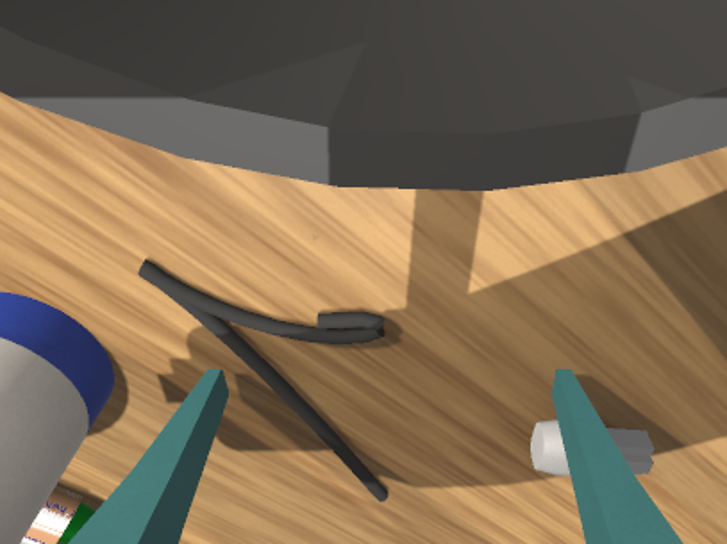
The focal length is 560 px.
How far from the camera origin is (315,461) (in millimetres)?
183

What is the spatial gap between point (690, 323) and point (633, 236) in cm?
3.4

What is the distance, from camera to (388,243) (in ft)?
0.445

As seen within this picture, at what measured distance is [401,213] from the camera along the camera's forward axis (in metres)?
0.131

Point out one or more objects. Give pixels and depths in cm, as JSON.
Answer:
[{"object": "plug", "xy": [554, 455], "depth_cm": 15.6}]

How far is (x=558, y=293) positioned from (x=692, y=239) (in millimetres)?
34

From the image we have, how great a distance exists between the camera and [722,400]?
0.157m

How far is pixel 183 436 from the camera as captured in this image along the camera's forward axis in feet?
0.449

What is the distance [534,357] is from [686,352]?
0.041 metres

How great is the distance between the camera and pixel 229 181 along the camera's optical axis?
13.0 centimetres

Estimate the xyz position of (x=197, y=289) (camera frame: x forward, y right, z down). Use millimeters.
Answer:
(146, -42, 4)

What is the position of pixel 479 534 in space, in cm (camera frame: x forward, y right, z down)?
(20.0, 4.2, 9.3)

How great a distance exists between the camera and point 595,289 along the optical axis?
139 millimetres

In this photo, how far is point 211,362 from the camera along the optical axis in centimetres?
16.2
